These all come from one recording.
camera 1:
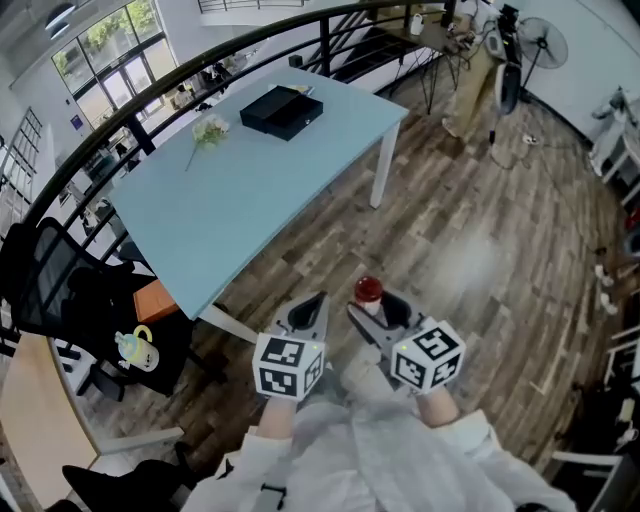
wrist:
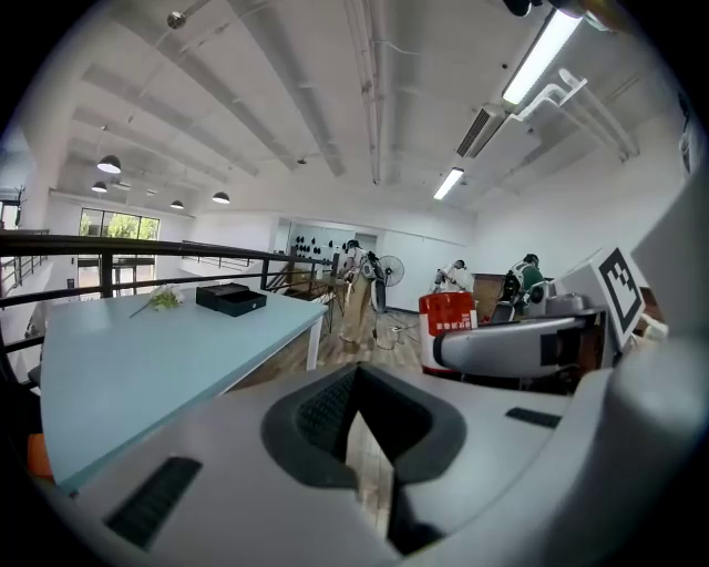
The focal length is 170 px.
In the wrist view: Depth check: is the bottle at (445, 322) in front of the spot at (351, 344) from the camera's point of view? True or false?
true
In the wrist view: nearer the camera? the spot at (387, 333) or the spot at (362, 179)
the spot at (387, 333)
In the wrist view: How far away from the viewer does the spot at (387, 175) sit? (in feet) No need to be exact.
13 feet
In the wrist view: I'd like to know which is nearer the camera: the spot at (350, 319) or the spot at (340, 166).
the spot at (350, 319)
